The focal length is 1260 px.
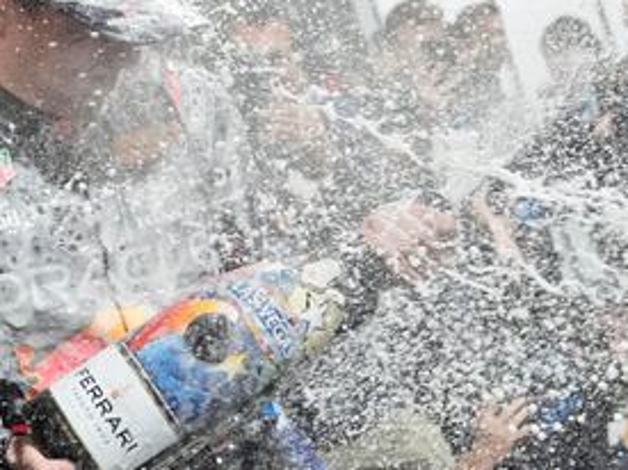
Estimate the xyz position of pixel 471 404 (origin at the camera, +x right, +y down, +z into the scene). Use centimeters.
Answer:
(57, 62, 461)

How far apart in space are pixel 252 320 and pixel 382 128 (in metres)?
3.38

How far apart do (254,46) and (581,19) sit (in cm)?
427

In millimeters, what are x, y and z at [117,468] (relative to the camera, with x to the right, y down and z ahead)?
(-337, 402, 2133)

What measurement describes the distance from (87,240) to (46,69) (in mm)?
363

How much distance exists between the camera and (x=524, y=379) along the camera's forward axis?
4691 mm

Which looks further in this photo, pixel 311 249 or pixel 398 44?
pixel 398 44

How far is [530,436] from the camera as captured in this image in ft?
14.6

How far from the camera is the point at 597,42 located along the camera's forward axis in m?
9.16

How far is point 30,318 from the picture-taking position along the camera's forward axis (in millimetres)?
2392

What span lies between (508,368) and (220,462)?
254 centimetres

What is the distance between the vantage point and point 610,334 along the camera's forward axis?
5481 millimetres

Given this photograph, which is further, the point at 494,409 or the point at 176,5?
the point at 494,409

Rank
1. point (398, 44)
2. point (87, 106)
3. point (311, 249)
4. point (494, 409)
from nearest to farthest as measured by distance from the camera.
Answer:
1. point (87, 106)
2. point (311, 249)
3. point (494, 409)
4. point (398, 44)

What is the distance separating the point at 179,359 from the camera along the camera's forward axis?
2.19m

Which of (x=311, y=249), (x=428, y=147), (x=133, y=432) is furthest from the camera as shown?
(x=428, y=147)

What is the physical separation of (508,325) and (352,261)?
2511mm

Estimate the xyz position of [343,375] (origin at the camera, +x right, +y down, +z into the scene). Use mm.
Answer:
(106, 501, 4480)

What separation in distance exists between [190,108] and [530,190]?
3291 mm

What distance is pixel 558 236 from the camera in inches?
218

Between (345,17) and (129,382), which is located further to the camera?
(345,17)

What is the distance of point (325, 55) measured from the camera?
797cm

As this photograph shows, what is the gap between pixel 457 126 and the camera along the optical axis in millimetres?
7294
